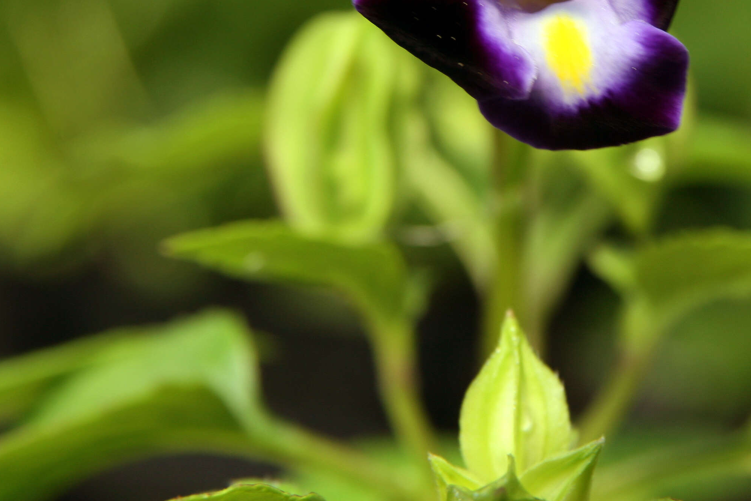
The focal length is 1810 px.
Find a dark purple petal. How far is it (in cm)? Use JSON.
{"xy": [611, 108], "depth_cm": 12.3}
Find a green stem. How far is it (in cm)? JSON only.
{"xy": [509, 240], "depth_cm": 16.5}
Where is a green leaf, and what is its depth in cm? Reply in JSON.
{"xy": [736, 270], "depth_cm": 15.9}
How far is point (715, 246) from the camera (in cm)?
15.3
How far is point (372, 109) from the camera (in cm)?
16.1
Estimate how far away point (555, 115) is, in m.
0.12
